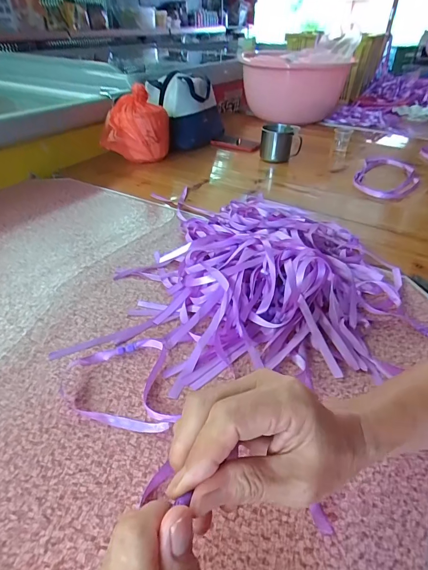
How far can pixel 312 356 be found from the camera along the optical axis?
38.8cm

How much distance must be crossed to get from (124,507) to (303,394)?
0.579 ft

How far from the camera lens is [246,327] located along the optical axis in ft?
1.36

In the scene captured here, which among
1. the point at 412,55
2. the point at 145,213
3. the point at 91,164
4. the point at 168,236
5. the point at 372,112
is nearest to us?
the point at 168,236

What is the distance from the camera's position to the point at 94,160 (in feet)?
2.83

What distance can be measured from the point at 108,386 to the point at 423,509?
0.29 m

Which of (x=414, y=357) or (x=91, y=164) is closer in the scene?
(x=414, y=357)

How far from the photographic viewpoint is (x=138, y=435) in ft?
1.03

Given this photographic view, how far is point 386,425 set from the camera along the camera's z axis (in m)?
0.24

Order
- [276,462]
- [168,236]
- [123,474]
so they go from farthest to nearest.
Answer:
[168,236], [123,474], [276,462]

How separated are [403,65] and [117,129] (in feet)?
7.05

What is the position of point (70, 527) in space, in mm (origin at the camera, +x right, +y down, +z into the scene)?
(-105, 178, 258)

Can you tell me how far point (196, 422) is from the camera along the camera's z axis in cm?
19.1

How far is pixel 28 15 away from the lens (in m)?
2.18

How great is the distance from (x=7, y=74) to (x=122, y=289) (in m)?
1.15

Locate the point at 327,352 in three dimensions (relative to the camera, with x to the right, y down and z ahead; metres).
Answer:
(0.122, 0.073, 0.379)

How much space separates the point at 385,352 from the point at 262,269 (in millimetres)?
168

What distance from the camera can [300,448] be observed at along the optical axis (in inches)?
7.68

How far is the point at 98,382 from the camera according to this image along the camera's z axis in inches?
14.16

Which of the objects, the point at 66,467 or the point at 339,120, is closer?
the point at 66,467

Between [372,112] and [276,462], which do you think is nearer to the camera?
[276,462]

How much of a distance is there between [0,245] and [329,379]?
20.78 inches

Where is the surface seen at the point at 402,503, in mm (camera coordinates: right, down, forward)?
(146, 170, 273)
